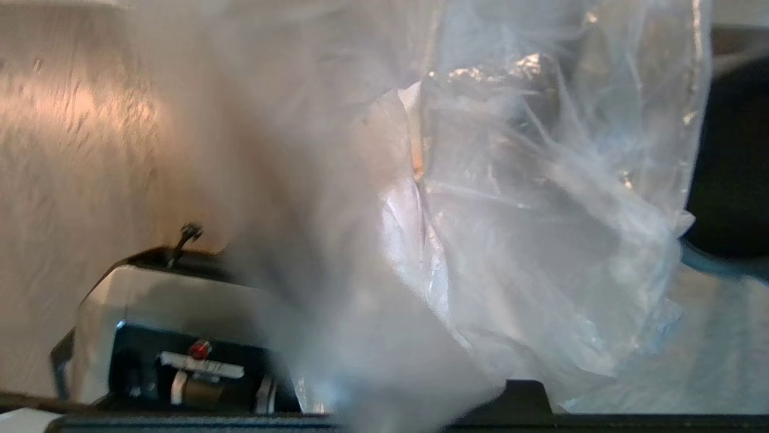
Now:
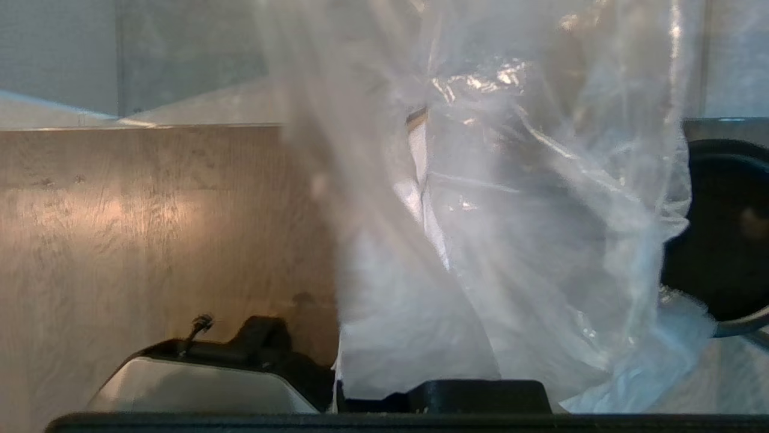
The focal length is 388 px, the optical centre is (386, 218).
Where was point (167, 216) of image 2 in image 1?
[145, 114]
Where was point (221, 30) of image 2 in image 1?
out of view
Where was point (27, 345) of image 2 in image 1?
[13, 242]
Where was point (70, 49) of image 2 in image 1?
out of view
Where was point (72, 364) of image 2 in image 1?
[61, 263]
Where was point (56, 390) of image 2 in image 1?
[49, 287]
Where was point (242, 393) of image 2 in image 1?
[234, 305]
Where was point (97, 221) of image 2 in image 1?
[66, 114]
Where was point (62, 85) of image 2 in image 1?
out of view
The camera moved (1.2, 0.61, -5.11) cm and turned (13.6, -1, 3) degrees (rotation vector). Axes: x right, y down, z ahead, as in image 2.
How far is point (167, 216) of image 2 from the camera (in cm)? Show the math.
Match in image 1: (145, 114)
Lens distortion: small
With the camera's turn undone = (145, 114) rotated by (-13.6, 1, -3) degrees = (159, 221)
Parallax in x = 159 - 167 = -8 px, too small to triangulate
Depth by eye ≈ 81.9 cm
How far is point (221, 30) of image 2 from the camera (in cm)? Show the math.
Match in image 1: out of view, so can't triangulate
Depth by eye ≈ 77.4 cm
